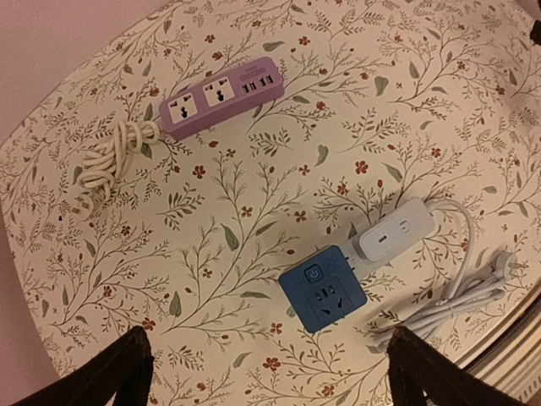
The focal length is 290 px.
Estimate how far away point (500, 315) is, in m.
0.27
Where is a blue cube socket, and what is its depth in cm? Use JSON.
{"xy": [322, 288], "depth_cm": 23.0}
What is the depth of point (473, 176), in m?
0.31
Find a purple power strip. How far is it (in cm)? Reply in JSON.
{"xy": [254, 84], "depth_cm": 33.0}
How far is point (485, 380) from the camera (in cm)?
25.9
